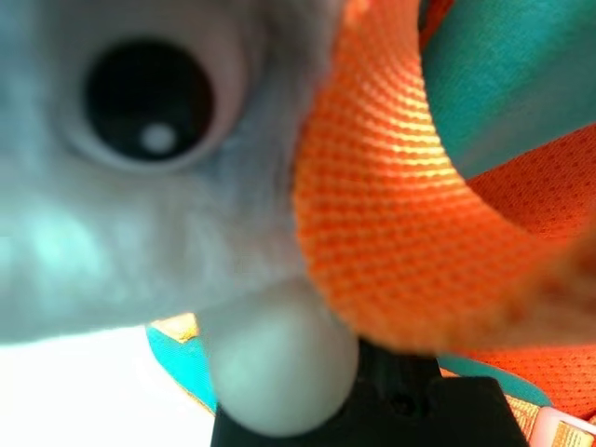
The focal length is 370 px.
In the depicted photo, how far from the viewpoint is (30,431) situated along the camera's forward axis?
0.184 m

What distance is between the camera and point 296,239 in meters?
0.060

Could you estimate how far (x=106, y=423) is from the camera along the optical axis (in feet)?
0.612

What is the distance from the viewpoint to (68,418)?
0.188 metres

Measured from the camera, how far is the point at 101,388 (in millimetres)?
195

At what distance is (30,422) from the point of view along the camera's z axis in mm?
186

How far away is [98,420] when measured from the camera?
7.37 inches
